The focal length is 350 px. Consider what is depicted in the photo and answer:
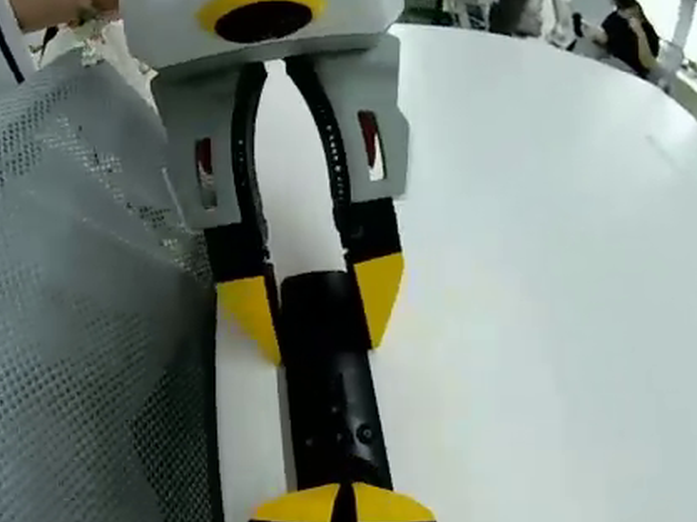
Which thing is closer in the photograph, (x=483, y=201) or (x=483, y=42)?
(x=483, y=201)

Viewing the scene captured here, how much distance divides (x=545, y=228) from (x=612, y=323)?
0.083 metres

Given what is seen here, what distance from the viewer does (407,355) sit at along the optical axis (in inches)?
6.58

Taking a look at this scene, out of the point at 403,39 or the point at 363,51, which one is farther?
the point at 403,39

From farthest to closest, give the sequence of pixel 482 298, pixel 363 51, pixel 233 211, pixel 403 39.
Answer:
pixel 403 39 → pixel 482 298 → pixel 233 211 → pixel 363 51

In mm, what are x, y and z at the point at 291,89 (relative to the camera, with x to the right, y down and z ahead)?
(-64, -203, 377)

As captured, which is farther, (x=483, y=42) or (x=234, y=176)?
(x=483, y=42)

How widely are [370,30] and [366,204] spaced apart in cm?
6.8

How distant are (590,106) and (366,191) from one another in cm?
49.3

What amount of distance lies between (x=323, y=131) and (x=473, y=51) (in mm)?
550

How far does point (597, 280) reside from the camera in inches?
7.73

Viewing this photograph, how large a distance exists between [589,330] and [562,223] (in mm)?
91

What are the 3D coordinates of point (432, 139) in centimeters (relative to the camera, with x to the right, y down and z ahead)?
(7.3, -10.9, 29.5)

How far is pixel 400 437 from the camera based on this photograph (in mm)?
141

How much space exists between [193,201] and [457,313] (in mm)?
140

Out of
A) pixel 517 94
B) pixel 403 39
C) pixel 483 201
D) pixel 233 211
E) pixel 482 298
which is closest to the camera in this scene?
pixel 233 211

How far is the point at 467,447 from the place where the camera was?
136 mm

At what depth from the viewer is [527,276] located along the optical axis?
19.7cm

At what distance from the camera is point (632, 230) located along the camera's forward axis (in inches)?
9.10

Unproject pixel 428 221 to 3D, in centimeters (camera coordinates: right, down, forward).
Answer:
(5.2, -2.6, 22.7)

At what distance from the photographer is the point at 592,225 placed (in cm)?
23.0

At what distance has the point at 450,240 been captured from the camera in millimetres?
216

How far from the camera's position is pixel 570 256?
209 mm
